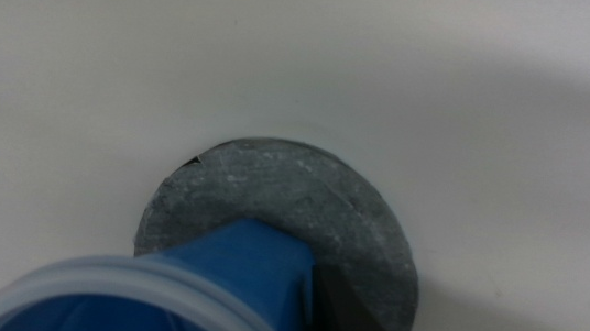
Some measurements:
Tell me how far it is between pixel (215,302) and pixel (494,110). [millimetres] A rough figure will do. Answer in JSON.
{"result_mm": 88}

How far into the scene is pixel (164,201), counting from the camera, in millimetres? A rough figure will do. Answer in JSON.
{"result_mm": 155}

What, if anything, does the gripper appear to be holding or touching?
It appears to be holding a blue cup with a pale rim, although the point of contact is not clearly visible.

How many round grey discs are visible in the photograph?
One disc

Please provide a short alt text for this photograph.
A blue cup with a pale rim is seen close to the camera above a scuffed grey disc on a whitish surface.

How far does the mat @ (296,192) sit from the cup @ (230,264), in millimetres? A rough figure will do. Answer in JSON.
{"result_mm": 28}

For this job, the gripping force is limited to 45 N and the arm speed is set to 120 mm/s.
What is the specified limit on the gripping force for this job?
45 N

